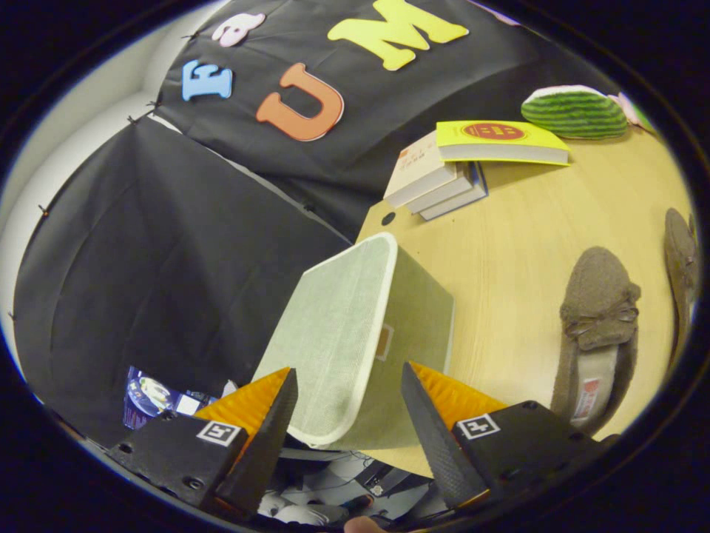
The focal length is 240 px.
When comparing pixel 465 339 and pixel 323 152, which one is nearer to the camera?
pixel 465 339

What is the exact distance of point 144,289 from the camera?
706mm

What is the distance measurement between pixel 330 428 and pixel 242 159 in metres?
1.126

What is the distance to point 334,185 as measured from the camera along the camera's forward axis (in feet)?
3.089

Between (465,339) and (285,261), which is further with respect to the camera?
(285,261)

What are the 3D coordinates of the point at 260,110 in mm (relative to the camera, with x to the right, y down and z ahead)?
(-343, -676, 677)

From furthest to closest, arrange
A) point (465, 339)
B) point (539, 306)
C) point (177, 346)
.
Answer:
1. point (177, 346)
2. point (465, 339)
3. point (539, 306)

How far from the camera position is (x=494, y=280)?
0.316 metres

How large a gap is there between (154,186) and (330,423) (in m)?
1.213

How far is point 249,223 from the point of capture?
94.2 centimetres

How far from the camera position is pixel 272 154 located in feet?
2.770

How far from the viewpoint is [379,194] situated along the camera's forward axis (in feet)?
2.970

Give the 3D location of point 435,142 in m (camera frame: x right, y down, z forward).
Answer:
(0.195, -0.343, 0.492)

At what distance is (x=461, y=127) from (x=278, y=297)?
3.060 feet

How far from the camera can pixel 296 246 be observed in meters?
1.024

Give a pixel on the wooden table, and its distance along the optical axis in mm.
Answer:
(515, 237), 322 mm

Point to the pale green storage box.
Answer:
(359, 333)

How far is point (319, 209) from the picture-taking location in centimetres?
108.4

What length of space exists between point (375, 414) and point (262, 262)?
35.01 inches
